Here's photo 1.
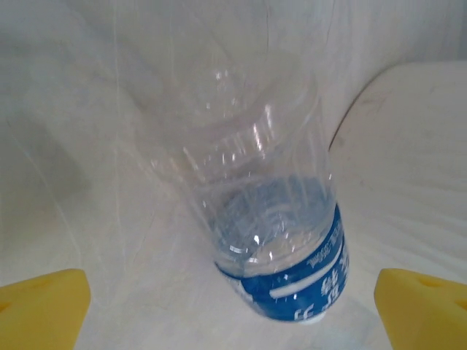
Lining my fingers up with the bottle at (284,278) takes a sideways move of 2 cm right.
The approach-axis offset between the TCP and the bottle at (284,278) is 2 cm.
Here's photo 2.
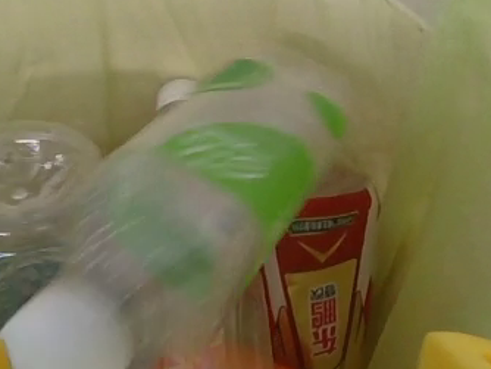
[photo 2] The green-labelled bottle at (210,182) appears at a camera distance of 18 cm.
